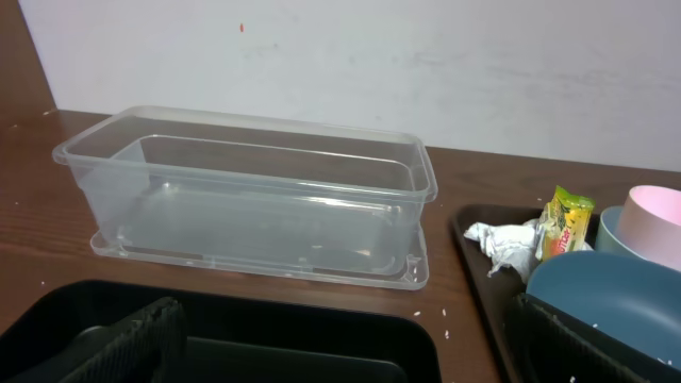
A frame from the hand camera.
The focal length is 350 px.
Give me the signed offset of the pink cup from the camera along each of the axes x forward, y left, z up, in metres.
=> 0.306, -0.275, -0.031
